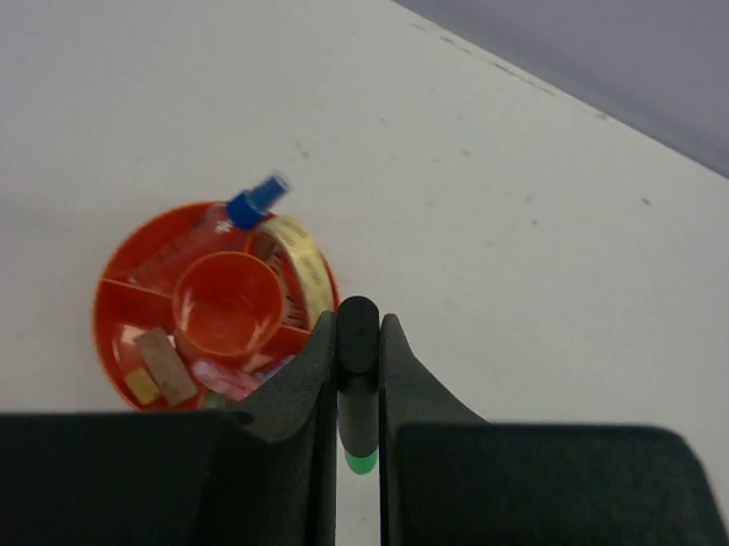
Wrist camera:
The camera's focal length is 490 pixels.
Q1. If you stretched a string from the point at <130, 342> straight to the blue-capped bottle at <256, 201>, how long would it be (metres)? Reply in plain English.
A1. The real-world distance between the point at <130, 342> and the blue-capped bottle at <256, 201> is approximately 0.126 meters.

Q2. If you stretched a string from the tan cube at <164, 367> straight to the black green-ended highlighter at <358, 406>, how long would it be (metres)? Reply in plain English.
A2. The real-world distance between the tan cube at <164, 367> and the black green-ended highlighter at <358, 406> is approximately 0.236 meters.

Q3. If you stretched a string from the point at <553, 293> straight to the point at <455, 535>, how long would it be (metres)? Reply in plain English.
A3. The real-world distance between the point at <553, 293> and the point at <455, 535> is approximately 0.523 meters.

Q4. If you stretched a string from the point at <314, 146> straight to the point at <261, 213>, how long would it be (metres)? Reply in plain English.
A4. The real-world distance between the point at <314, 146> and the point at <261, 213> is approximately 0.183 meters.

